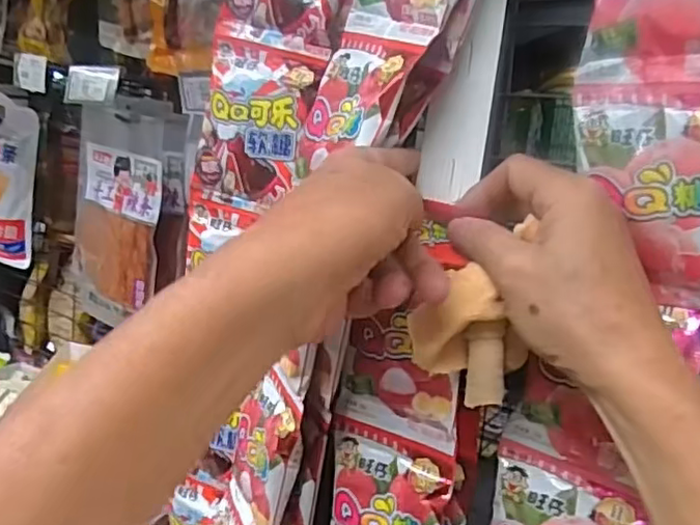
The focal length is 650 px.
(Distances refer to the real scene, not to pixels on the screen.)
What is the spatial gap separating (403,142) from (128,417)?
235 millimetres

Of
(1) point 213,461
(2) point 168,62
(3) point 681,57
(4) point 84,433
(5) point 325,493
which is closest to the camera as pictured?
(4) point 84,433

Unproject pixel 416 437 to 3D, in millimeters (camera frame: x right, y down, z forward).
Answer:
(41, 107, 397)

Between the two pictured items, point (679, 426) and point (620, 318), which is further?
point (620, 318)

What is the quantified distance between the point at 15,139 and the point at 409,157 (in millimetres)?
842

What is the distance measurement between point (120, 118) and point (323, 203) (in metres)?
0.561

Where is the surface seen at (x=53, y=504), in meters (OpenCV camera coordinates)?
(-0.088, 0.072, 0.192)

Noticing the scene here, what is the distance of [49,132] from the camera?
1.131 metres

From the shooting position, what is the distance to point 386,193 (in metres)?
0.281

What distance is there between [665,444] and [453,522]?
0.180m

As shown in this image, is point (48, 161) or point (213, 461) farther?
point (48, 161)

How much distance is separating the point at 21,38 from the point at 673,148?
3.002 ft

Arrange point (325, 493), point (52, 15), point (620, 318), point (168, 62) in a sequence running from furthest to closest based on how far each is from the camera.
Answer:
point (52, 15) → point (168, 62) → point (325, 493) → point (620, 318)

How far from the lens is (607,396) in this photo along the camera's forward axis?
28.9 centimetres

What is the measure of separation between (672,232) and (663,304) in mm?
46

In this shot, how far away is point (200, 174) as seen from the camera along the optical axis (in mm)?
474

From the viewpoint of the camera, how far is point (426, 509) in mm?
384

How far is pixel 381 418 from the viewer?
414mm

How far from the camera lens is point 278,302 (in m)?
0.241

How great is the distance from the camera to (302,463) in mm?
427

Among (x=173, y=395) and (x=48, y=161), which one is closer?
(x=173, y=395)

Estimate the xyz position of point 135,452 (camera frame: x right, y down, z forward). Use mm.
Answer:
(-69, 61, 208)

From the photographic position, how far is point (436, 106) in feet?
1.303
